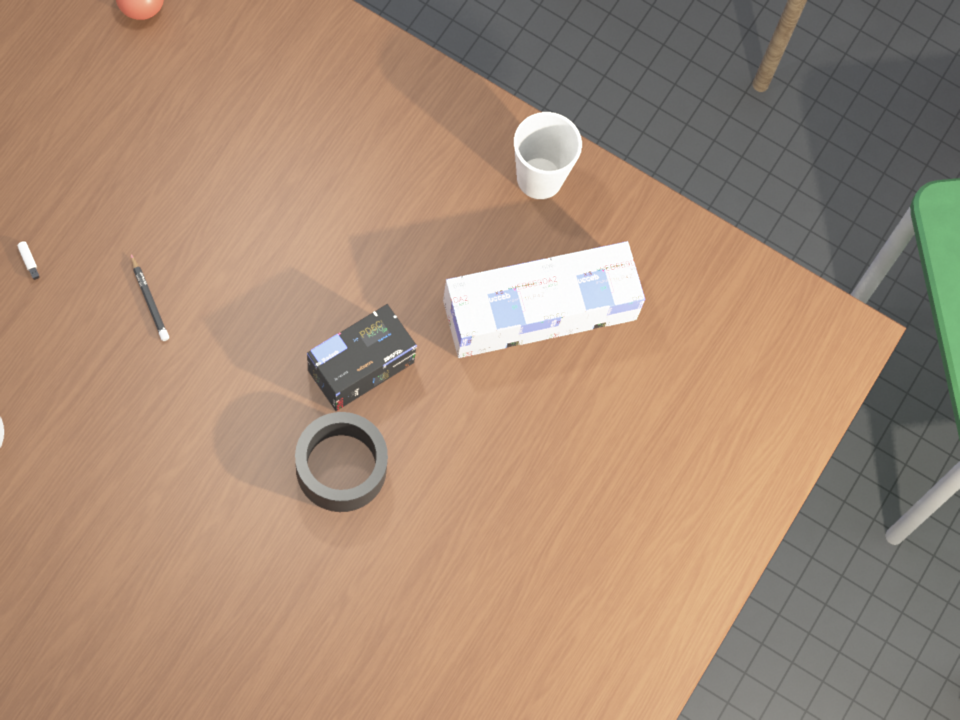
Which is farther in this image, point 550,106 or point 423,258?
point 550,106

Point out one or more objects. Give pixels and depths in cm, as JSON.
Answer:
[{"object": "box", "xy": [542, 299], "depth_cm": 223.3}]

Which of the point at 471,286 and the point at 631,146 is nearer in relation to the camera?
the point at 471,286

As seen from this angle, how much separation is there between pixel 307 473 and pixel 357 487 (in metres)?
0.056

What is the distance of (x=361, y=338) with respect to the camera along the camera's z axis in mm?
2208

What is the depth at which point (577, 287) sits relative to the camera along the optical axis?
7.351 feet

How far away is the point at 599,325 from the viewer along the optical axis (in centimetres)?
229.0

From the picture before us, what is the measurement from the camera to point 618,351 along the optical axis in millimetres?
2291

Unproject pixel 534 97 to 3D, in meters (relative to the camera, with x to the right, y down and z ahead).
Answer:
(0.092, -0.443, 3.392)

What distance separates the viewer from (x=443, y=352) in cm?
227.6

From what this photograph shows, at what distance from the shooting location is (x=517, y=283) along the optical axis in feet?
7.340

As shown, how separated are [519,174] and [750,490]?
44.6 centimetres

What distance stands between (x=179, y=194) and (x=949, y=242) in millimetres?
1143

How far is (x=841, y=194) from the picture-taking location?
11.064 ft

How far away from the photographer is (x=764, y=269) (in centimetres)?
233.7

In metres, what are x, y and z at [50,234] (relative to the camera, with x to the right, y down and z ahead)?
(-0.489, -0.143, 2.290)

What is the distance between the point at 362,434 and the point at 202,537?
0.677 ft
